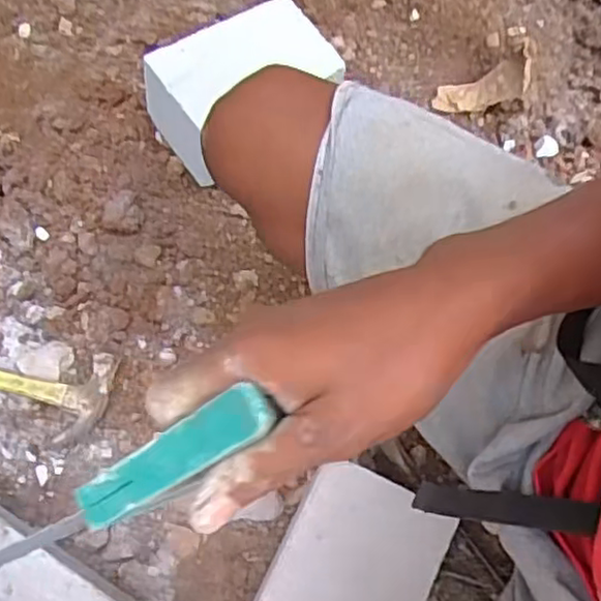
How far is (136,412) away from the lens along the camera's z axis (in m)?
0.73

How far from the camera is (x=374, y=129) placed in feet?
1.73

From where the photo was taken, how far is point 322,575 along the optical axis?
59.1 cm

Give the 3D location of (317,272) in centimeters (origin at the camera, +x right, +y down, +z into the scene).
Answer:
(1.2, -2.0, 54.7)

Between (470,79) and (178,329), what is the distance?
2.196 ft

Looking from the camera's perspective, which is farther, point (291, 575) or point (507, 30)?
point (507, 30)

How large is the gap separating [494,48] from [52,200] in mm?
756

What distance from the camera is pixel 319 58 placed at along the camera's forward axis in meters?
0.84

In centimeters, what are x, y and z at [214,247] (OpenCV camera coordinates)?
(-10.0, -6.0, 81.7)

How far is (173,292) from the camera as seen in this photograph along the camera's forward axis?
2.516 feet

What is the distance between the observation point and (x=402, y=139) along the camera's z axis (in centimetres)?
52.8

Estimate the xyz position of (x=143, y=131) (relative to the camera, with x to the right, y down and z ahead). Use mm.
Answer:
(-191, -202, 862)

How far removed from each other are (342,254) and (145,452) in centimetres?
27.7

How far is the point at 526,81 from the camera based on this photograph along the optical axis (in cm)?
107.2

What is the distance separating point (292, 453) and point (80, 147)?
0.67 m

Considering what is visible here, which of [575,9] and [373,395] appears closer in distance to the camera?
[373,395]

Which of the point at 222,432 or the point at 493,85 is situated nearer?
the point at 222,432

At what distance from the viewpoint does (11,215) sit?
77.7 cm

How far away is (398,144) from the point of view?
526 mm

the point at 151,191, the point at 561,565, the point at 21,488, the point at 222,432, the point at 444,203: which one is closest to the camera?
the point at 222,432

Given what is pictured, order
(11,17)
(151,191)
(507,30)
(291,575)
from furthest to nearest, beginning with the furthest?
(507,30) → (11,17) → (151,191) → (291,575)

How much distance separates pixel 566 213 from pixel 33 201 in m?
0.65

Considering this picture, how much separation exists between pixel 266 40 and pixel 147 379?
400 mm
